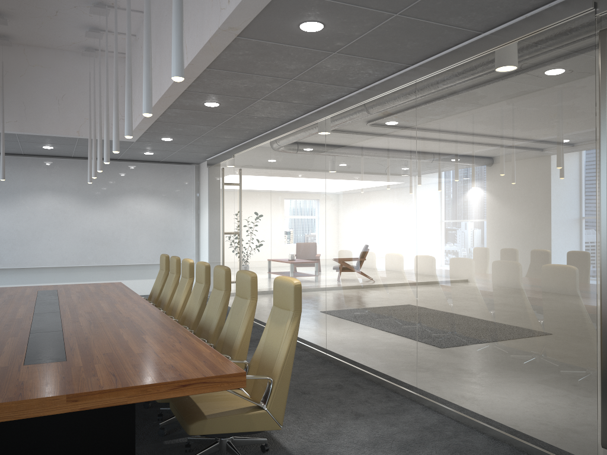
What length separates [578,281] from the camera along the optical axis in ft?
12.5

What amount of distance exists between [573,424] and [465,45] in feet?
10.8

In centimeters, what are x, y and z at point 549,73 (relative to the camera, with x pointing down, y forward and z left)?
(-118, 402, -188)

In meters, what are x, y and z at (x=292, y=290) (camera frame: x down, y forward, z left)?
(0.50, 4.20, 0.09)

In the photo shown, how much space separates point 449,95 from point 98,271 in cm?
1006

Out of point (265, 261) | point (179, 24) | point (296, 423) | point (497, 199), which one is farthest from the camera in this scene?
point (265, 261)

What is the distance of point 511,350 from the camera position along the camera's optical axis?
435 cm

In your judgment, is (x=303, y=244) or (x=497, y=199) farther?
(x=303, y=244)

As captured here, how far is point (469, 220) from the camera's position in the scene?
4.78m

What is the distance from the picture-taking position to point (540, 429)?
409cm

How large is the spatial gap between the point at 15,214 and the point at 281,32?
9.49 meters

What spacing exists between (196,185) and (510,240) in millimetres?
10318

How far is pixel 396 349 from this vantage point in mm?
5789

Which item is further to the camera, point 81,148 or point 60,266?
point 60,266

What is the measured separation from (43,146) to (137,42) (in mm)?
3669

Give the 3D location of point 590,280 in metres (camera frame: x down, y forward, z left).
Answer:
(0.38, 3.72, -2.03)

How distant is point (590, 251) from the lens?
12.2ft

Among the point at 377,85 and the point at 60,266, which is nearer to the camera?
the point at 377,85

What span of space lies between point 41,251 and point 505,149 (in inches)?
420

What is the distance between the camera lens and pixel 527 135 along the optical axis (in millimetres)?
4208

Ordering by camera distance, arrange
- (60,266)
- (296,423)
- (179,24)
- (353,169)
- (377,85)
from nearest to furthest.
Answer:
(179,24) < (296,423) < (377,85) < (353,169) < (60,266)

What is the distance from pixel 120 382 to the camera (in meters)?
3.11

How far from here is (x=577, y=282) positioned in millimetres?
3812
